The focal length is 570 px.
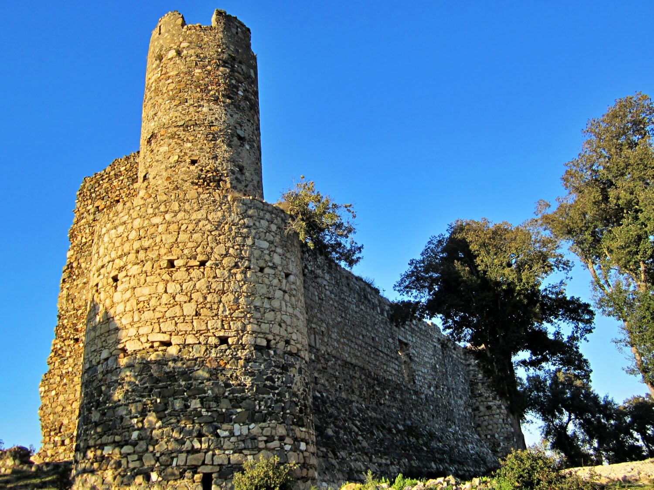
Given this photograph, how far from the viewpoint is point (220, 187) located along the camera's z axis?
37.1 feet

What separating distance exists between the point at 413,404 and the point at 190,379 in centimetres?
1286

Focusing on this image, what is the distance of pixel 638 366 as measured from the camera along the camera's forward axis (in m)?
17.6

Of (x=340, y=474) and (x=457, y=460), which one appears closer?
(x=340, y=474)

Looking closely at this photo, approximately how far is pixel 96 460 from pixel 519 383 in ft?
47.6

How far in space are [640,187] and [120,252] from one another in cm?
1612

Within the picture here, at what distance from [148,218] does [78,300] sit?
507 cm

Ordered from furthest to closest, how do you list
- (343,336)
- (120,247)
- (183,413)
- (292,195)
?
(343,336)
(292,195)
(120,247)
(183,413)

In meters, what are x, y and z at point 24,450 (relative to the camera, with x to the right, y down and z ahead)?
(-5.70, 3.88, 10.71)

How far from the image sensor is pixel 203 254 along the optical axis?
402 inches

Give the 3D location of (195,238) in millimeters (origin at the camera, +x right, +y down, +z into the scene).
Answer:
(-2384, -119, 10336)

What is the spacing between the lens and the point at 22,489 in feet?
30.6

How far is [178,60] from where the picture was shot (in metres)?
12.7

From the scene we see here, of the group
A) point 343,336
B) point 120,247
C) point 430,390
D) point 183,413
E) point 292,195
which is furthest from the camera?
point 430,390

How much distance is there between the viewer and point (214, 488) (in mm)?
8391

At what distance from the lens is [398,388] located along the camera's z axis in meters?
19.8

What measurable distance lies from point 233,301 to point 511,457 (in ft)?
17.2

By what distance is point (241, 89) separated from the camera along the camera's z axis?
41.9 feet

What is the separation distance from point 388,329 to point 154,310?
12545 mm

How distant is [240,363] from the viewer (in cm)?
955

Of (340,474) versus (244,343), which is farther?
(340,474)

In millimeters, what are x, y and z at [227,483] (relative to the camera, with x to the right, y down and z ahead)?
(-1480, 3565, 8477)

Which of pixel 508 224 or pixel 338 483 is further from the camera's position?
pixel 508 224
